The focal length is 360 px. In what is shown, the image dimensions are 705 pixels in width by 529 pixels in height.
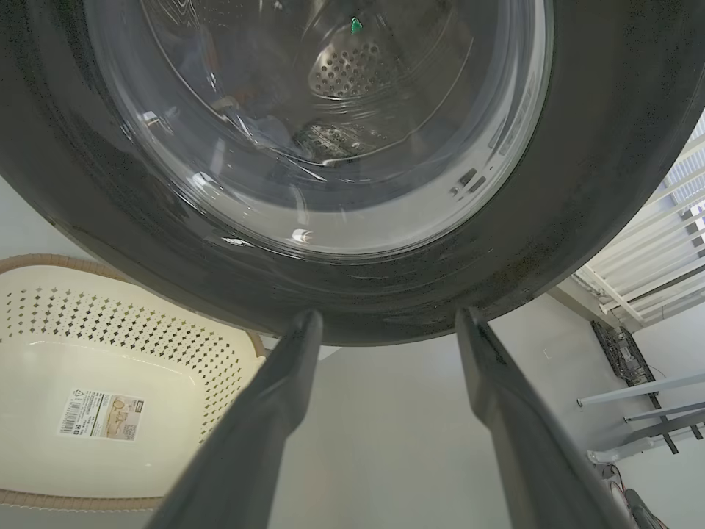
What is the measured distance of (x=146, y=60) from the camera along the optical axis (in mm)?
260

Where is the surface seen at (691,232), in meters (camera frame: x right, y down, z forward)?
(1.558, -0.145, 1.412)

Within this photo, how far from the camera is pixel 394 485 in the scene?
62.6 cm

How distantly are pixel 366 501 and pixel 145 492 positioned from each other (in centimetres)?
32.6

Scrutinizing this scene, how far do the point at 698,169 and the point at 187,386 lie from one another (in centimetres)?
178.7

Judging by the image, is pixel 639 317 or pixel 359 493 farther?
pixel 639 317

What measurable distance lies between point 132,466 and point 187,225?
0.321 m

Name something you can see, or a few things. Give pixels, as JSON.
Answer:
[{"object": "steel drum", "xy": [352, 62]}]

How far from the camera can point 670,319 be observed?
1650mm

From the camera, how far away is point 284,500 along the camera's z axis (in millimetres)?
511

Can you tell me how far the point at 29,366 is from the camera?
1.434 feet

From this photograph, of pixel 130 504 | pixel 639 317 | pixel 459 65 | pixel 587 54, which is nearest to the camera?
pixel 587 54

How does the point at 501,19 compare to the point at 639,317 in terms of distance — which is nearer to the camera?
the point at 501,19

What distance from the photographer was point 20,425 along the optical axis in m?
0.405

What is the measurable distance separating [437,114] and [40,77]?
0.267 meters

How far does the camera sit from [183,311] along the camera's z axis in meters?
0.465

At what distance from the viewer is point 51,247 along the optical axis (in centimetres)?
38.7

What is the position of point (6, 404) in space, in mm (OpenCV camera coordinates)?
(-369, 149, 407)
